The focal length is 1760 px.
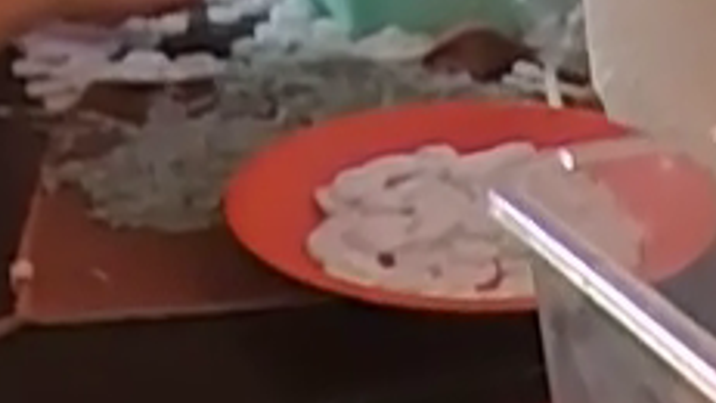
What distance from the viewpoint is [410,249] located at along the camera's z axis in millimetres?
688

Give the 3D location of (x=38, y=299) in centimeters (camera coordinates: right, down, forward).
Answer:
(-12.1, 3.7, 68.8)

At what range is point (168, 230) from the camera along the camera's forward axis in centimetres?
74.8

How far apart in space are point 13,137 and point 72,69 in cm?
6.4

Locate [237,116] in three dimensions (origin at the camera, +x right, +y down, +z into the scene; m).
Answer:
(-0.059, -0.042, 0.881)

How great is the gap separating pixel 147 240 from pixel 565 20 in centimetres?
28.1

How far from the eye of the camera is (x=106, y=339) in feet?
2.179

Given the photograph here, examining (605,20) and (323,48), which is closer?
(605,20)

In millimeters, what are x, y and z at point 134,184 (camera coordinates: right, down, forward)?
(-96, -7, 771)

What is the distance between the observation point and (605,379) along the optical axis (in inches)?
14.91

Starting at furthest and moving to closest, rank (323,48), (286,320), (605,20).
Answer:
(323,48)
(605,20)
(286,320)

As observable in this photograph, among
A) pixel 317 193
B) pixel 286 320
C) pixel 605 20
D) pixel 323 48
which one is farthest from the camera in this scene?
pixel 323 48

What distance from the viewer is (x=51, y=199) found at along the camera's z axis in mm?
758

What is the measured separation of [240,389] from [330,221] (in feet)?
0.435

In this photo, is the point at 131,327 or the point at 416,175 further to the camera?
the point at 416,175

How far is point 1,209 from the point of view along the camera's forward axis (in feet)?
3.172

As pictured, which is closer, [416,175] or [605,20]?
[416,175]

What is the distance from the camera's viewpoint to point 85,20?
0.900m

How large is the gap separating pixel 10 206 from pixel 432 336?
411mm

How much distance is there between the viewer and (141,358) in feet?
2.153

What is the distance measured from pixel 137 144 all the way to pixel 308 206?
11.9 centimetres

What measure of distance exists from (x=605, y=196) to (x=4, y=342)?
0.808ft

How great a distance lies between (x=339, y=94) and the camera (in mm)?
891
